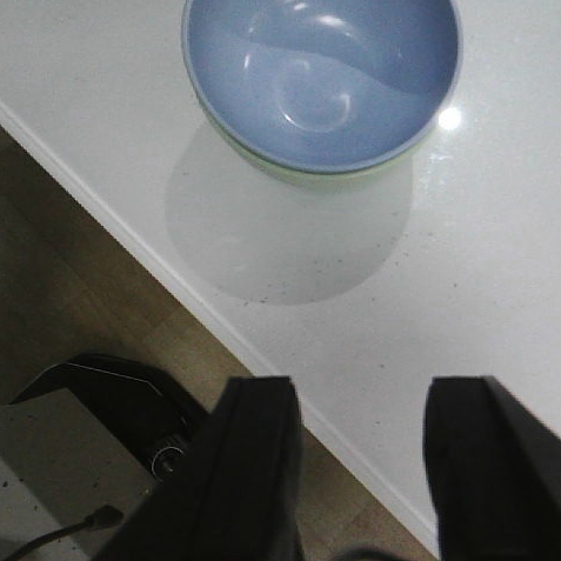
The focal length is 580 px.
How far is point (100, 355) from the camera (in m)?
1.080
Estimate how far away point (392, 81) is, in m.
0.334
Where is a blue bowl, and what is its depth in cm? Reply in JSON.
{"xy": [322, 84], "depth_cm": 34.1}
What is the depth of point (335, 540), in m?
1.020
